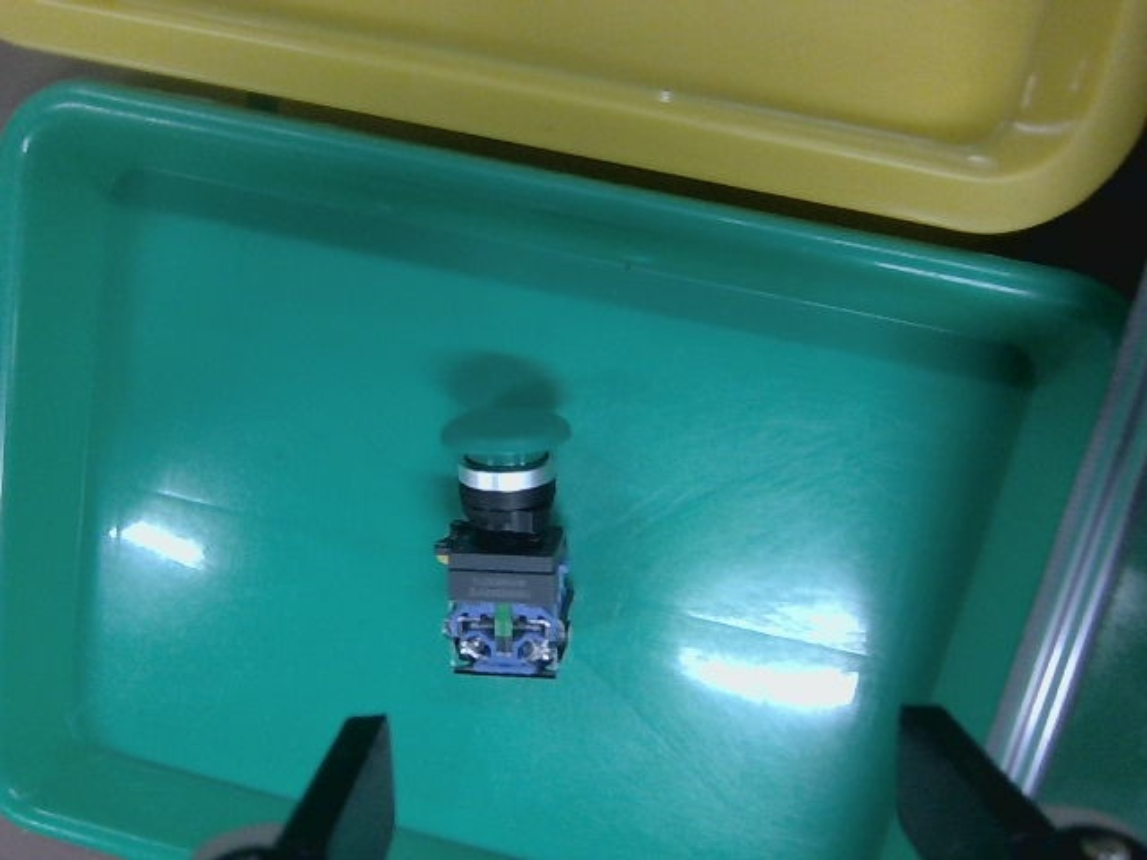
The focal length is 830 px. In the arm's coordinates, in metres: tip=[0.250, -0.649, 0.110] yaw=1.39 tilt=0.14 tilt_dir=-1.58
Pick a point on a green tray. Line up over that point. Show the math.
Green tray: pixel (830, 425)
Spot straight below the gripper: (663, 561)
Error right in the picture ≈ 0.052 m
Error up in the picture ≈ 0.044 m
Picture right, in the arm's axes = (cos(yaw), sin(yaw)) = (cos(1.39), sin(1.39)) = (0.180, 0.984)
Picture up, in the arm's axes = (-sin(yaw), cos(yaw)) = (-0.984, 0.180)
Move = error right × picture right + error up × picture up = 0.052 × (0.180, 0.984) + 0.044 × (-0.984, 0.180) = (-0.034, 0.059) m
Goal = tip + move = (0.250, -0.649) + (-0.034, 0.059) = (0.216, -0.590) m
Distance to move = √((-0.034)² + 0.059²) = 0.068 m
Lined up already (within 0.02 m)? 0.068 ≥ 0.02, so no
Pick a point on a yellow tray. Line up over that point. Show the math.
Yellow tray: pixel (977, 117)
Spot straight below the gripper: (663, 561)
Error right in the picture ≈ 0.090 m
Error up in the picture ≈ 0.132 m
Picture right, in the arm's axes = (cos(yaw), sin(yaw)) = (cos(1.39), sin(1.39)) = (0.180, 0.984)
Picture up, in the arm's axes = (-sin(yaw), cos(yaw)) = (-0.984, 0.180)
Move = error right × picture right + error up × picture up = 0.090 × (0.180, 0.984) + 0.132 × (-0.984, 0.180) = (-0.114, 0.112) m
Goal = tip + move = (0.250, -0.649) + (-0.114, 0.112) = (0.136, -0.537) m
Distance to move = √((-0.114)² + 0.112²) = 0.160 m
Lined up already (within 0.02 m)? 0.160 ≥ 0.02, so no
